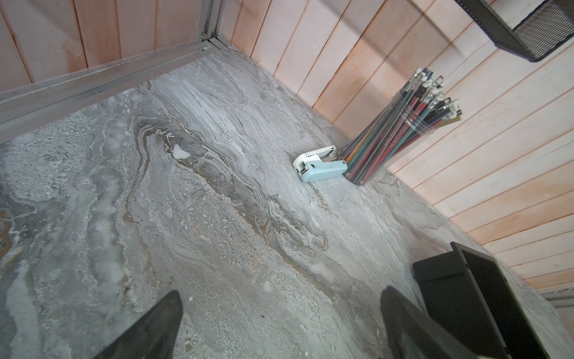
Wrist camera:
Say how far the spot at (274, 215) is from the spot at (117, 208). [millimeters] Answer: 163
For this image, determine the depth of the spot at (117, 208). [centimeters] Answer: 19
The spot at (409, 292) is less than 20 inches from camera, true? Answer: yes
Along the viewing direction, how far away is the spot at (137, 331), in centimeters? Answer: 7
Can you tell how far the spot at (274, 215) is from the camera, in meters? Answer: 0.27
